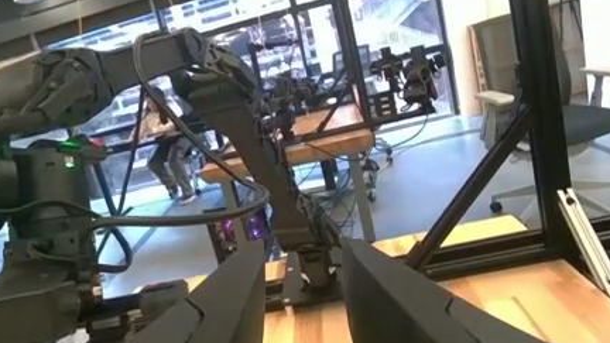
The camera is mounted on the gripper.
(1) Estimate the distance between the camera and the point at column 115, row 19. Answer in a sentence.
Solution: The camera depth at the point at column 115, row 19 is 4.24 m.
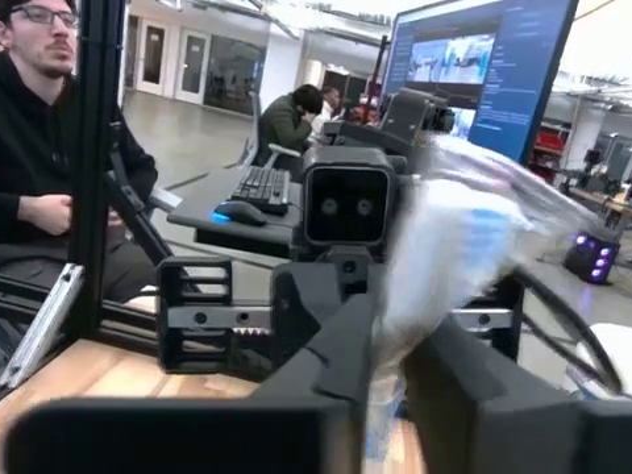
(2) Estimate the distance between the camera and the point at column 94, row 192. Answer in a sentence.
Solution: The camera depth at the point at column 94, row 192 is 0.54 m.
